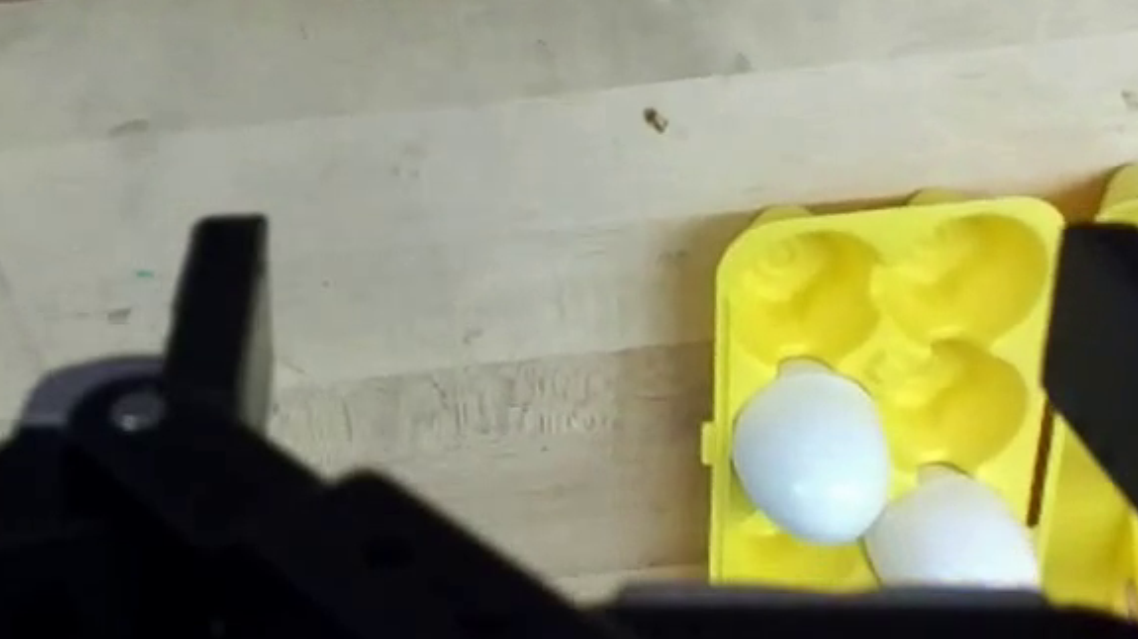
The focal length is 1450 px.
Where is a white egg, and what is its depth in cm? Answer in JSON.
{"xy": [810, 432], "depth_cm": 41.7}
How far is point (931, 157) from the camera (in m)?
0.435
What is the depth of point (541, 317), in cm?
45.0
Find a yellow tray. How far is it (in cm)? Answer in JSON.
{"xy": [899, 293], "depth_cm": 44.1}
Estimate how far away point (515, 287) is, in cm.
44.5
